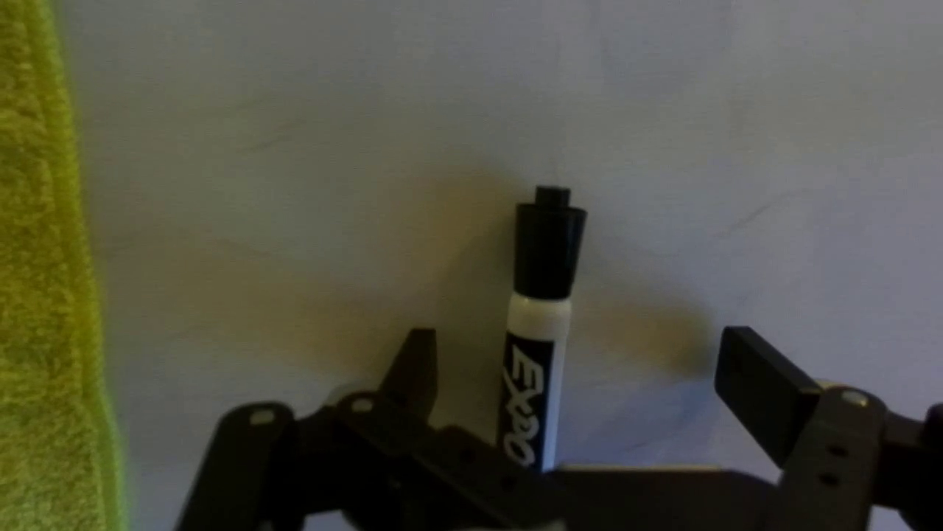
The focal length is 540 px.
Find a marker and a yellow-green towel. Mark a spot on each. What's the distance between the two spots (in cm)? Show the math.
Marker: pixel (548, 234), depth: about 13.7 cm
Yellow-green towel: pixel (60, 473), depth: about 15.8 cm
Offset in the image plane: about 15.5 cm
Depth offset = 15.8 - 13.7 = 2.1 cm
Straight-line distance = sqrt(offset in the image plane^2 + depth offset^2) = sqrt(15.5^2 + 2.1^2) = 15.6 cm
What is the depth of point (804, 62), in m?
0.148
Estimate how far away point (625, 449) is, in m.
0.176
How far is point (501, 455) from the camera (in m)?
0.090
